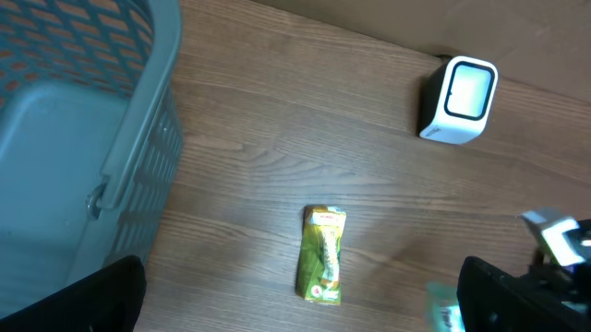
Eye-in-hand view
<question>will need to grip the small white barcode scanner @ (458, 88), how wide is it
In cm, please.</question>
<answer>10.7 cm</answer>
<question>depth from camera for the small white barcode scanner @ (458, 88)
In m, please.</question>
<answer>0.465 m</answer>
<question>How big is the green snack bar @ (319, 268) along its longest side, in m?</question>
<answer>0.129 m</answer>
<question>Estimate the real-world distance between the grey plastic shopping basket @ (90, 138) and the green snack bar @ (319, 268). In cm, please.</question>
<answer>37.2 cm</answer>
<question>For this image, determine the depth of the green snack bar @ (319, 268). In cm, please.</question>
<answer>42.0 cm</answer>
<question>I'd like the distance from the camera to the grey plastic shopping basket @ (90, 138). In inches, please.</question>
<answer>16.6 in</answer>
